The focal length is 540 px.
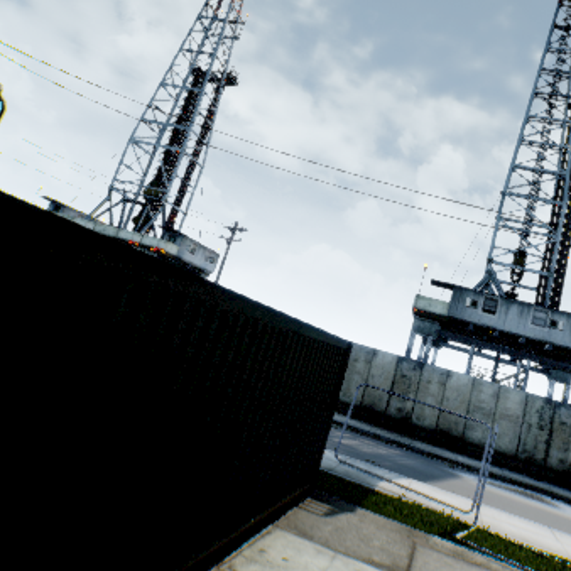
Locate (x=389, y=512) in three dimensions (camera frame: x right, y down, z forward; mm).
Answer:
(2146, 4522, 11531)

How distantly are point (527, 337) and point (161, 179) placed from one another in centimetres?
3707

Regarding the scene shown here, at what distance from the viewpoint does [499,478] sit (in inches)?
865

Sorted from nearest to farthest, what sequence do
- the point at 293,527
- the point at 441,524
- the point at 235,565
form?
the point at 235,565 → the point at 293,527 → the point at 441,524

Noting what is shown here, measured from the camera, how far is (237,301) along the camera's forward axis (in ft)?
18.6

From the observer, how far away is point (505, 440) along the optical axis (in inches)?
977

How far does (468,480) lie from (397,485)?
747 cm

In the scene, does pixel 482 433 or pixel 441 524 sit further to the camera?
pixel 482 433

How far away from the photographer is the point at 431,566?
9.03 meters

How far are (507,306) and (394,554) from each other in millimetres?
22654

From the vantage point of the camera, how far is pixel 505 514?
14.6m

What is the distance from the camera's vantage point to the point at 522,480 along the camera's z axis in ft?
72.7

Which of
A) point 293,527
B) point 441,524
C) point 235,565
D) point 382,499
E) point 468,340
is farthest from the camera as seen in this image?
point 468,340

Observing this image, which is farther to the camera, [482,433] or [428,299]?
[428,299]

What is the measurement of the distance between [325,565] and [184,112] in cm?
5050

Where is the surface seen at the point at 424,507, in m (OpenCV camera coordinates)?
(3.17, 4.91, 12.69)

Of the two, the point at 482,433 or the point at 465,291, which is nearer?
the point at 482,433

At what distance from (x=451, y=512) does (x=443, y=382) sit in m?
13.9

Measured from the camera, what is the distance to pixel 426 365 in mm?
26381

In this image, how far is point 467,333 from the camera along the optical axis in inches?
1304

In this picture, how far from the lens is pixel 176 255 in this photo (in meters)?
43.6

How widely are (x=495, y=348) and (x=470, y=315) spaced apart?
250 cm

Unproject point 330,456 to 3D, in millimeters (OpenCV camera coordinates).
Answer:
(1291, 4628, 15646)
